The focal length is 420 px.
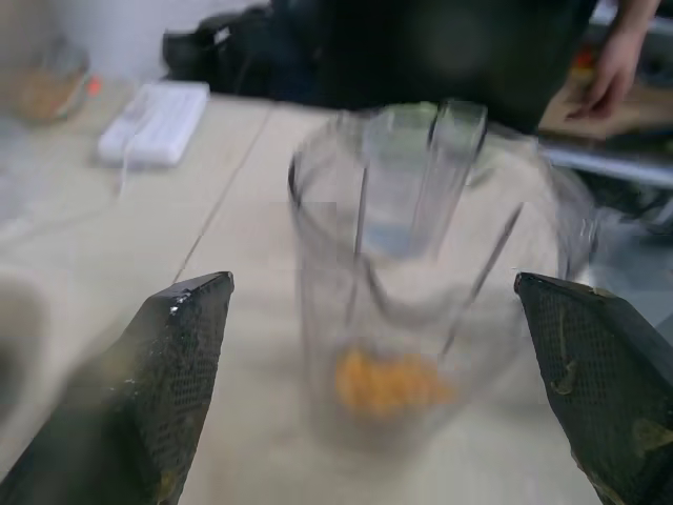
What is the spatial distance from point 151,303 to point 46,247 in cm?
35.6

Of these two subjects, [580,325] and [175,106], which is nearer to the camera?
[580,325]

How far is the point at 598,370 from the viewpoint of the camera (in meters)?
0.068

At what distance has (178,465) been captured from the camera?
0.067 metres

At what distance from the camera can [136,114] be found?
0.485m

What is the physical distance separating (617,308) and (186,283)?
0.081 metres

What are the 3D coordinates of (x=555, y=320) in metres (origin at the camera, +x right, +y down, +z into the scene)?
(0.044, 0.013, 0.082)

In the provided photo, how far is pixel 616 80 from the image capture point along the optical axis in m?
0.578

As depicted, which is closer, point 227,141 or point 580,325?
point 580,325

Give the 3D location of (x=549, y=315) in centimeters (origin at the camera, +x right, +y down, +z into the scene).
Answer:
(4.4, 1.3, 8.4)

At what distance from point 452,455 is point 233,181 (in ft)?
1.096

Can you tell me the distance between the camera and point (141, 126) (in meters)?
0.465

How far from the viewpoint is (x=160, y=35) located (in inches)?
36.76

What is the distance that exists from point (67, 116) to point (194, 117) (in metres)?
0.150

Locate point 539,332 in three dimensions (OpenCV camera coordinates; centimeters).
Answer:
(4.4, 1.7, 8.8)

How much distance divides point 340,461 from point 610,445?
0.698 ft

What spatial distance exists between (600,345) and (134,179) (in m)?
0.457

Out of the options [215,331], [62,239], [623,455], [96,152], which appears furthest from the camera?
[96,152]

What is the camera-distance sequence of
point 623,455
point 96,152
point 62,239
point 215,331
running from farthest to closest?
point 96,152 > point 62,239 > point 215,331 > point 623,455

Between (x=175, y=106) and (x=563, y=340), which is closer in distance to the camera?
(x=563, y=340)

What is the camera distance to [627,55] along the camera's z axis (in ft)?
1.860

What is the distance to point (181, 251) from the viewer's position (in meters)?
0.366

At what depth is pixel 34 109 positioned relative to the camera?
1.563ft
